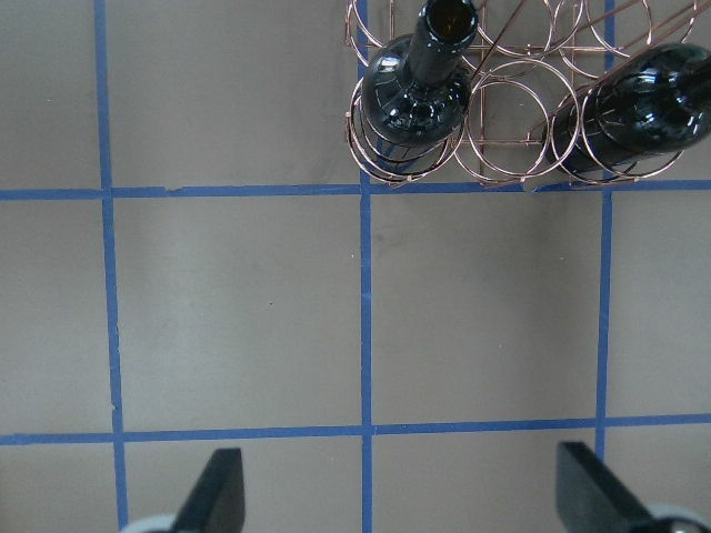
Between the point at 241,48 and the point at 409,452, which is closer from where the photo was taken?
the point at 241,48

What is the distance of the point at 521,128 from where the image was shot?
49.4 cm

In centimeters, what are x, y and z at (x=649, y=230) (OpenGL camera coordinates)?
(28.4, 3.2, -50.7)

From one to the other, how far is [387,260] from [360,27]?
0.22 m

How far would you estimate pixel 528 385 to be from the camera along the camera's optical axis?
51.6 cm

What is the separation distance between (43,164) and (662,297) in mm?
614

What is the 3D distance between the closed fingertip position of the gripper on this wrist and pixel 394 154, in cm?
25.8

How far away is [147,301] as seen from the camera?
0.49 meters

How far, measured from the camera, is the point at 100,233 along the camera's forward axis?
488 millimetres

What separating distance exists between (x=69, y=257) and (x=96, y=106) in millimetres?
145

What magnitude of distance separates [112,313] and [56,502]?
201mm

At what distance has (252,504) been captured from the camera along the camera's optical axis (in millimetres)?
516

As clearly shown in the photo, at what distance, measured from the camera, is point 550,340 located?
513 millimetres

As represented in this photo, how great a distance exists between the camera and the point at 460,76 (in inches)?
12.37

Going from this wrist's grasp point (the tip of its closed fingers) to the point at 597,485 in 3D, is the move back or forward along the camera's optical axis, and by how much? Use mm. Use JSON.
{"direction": "back", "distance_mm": 39}

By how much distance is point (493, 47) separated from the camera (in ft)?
1.58

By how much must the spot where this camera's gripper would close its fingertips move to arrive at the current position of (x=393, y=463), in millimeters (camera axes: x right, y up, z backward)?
(21, -143, -358)

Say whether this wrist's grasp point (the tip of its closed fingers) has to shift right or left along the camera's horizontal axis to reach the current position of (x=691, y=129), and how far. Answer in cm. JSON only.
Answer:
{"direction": "right", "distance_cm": 20.1}

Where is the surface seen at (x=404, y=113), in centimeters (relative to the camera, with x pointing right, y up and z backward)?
(2.7, 9.3, -32.0)

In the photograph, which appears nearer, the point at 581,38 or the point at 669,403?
the point at 581,38

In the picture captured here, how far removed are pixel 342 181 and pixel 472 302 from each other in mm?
174

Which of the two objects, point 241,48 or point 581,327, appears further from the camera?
point 581,327

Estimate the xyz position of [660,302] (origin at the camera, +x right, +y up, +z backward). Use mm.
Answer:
(299, -40, -514)

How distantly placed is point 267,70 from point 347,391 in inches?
12.53

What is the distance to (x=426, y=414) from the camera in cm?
51.5
